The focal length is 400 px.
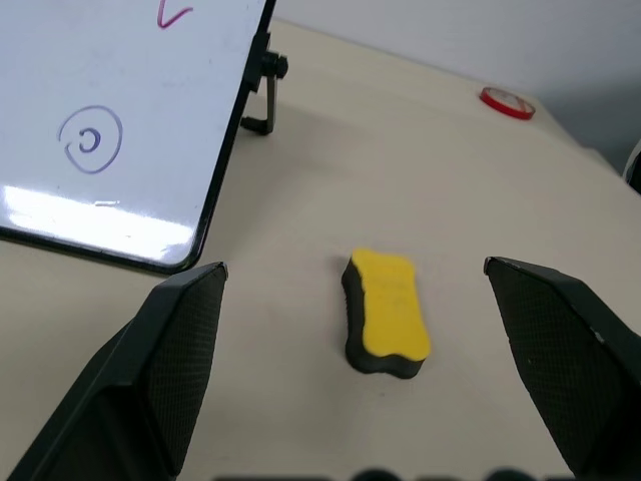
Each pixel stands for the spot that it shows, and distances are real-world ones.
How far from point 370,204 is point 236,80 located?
0.419 ft

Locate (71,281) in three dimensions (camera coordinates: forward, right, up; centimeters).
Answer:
(18.0, -11.2, -1.9)

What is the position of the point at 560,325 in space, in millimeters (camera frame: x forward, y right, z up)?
(73, 46, -16)

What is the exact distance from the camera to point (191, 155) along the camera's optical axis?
0.656ft

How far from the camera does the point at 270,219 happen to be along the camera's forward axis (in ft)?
0.80

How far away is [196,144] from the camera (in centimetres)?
20.2

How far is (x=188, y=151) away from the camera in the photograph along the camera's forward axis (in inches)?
7.89

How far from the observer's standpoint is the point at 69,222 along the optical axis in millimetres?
184

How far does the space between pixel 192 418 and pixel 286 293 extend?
134mm

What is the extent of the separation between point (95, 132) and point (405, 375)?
7.53 inches

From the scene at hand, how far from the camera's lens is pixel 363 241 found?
0.846 ft

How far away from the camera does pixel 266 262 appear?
0.724 feet

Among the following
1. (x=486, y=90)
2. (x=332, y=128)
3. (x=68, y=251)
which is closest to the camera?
(x=68, y=251)

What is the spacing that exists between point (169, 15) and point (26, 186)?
11.7 centimetres

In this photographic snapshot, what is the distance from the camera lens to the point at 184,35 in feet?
0.70

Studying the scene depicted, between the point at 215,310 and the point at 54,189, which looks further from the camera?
the point at 54,189

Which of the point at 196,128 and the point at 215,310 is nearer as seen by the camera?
the point at 215,310

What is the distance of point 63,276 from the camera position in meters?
0.18

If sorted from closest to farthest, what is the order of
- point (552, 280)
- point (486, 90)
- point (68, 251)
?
point (552, 280)
point (68, 251)
point (486, 90)

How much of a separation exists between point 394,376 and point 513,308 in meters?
0.11

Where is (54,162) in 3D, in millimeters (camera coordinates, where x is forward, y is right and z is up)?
(189, -126, 37)

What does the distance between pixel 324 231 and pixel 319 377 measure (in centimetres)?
9.9

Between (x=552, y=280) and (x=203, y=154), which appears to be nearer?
(x=552, y=280)
